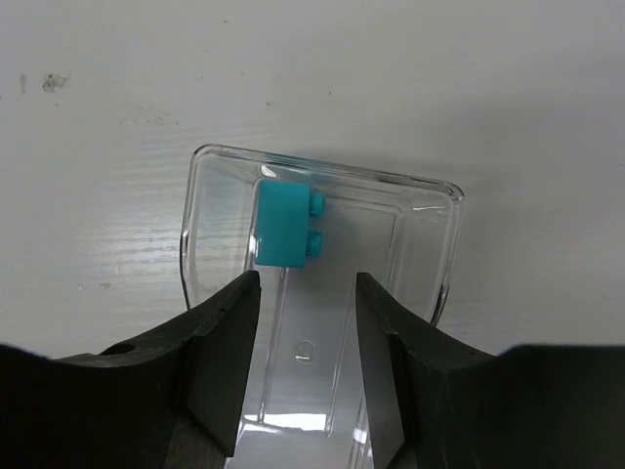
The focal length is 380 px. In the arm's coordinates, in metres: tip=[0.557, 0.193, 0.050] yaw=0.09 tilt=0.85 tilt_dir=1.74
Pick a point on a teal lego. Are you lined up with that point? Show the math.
Teal lego: at (283, 225)
Going straight down, the gripper lands at: (314, 272)
Gap right in the image: about -0.008 m
Gap up in the image: about 0.021 m
Image right, in the arm's axes = (cos(yaw), sin(yaw)) = (cos(0.09), sin(0.09)) = (0.996, 0.090)
Image up, in the arm's axes = (-sin(yaw), cos(yaw)) = (-0.090, 0.996)
Move = gap right * image right + gap up * image up = -0.008 * (0.996, 0.090) + 0.021 * (-0.090, 0.996) = (-0.010, 0.020) m
Target = tip + move = (0.557, 0.193) + (-0.010, 0.020) = (0.547, 0.213) m
Distance to move = sqrt((-0.010)^2 + 0.020^2) = 0.022 m
Lined up (within 0.02 m)? 0.022 >= 0.02, so no
